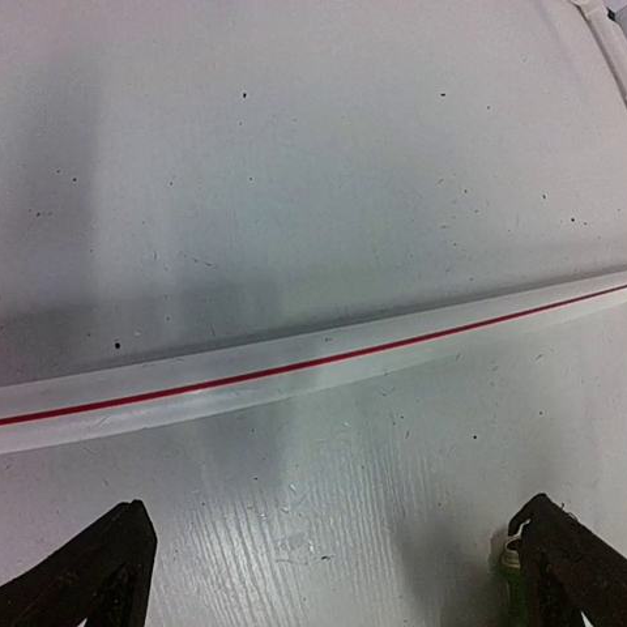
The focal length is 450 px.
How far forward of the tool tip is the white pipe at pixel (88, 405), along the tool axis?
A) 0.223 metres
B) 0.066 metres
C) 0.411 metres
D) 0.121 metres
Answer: B
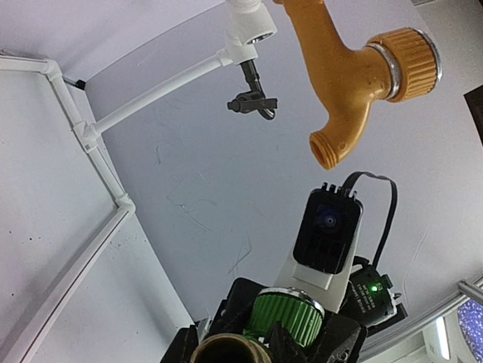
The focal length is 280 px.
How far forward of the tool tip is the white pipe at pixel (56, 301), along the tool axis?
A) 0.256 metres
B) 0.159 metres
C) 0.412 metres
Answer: B
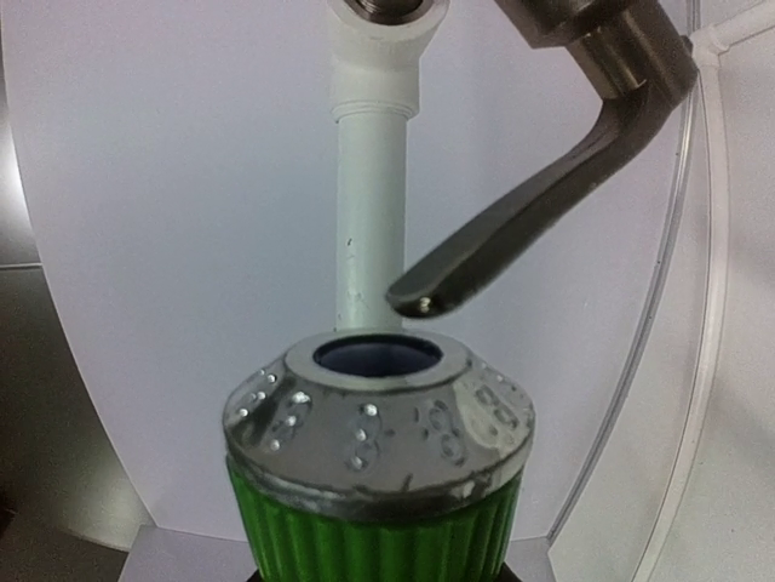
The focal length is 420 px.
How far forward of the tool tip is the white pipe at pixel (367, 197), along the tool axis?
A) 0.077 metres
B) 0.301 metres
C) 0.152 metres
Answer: A
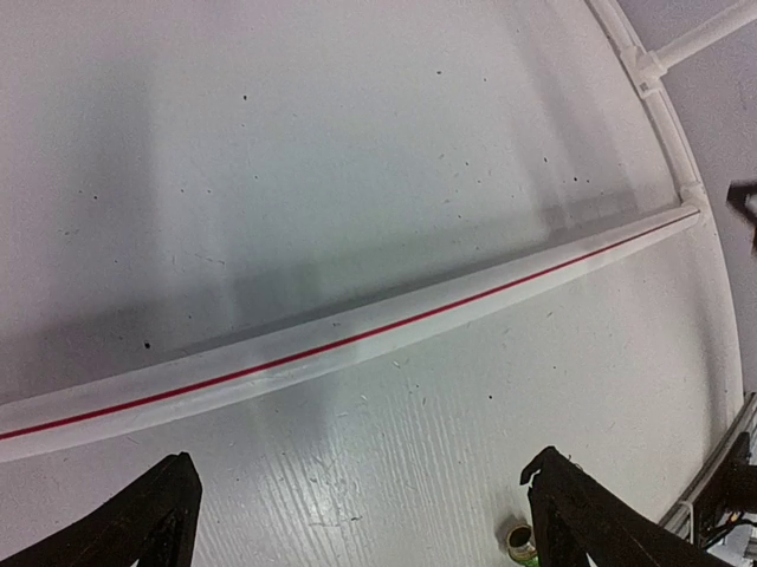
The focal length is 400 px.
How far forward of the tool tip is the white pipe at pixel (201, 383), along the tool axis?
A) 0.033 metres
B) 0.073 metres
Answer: B
